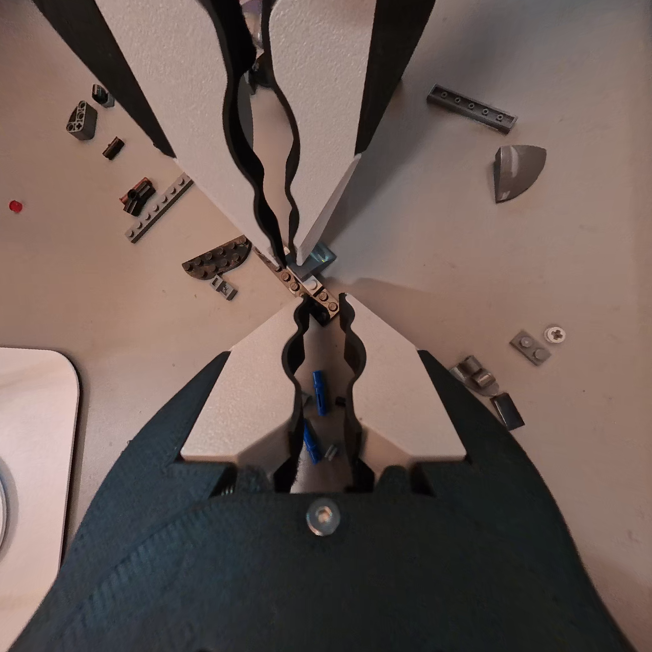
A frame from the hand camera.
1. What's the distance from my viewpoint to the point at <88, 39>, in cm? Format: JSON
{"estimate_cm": 6.5}
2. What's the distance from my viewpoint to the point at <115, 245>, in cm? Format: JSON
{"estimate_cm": 18.8}
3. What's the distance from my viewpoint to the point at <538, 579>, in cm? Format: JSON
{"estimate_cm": 4.2}
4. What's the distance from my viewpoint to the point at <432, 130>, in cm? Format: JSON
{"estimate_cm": 15.2}
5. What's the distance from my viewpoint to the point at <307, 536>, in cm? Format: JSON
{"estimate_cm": 4.7}
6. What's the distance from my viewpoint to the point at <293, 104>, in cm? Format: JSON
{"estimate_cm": 7.7}
